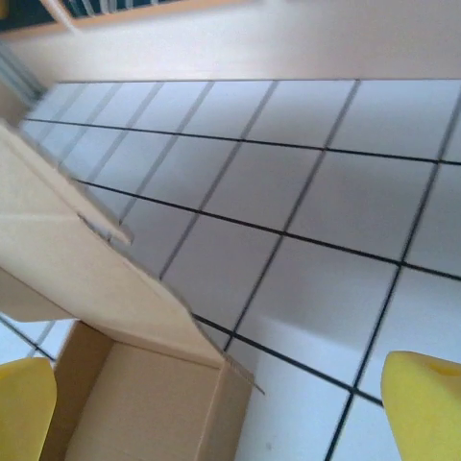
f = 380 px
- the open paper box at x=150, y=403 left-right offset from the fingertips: Left by 5 cm.
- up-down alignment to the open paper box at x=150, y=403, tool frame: Down by 19 cm.
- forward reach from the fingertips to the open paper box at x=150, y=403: 15 cm.
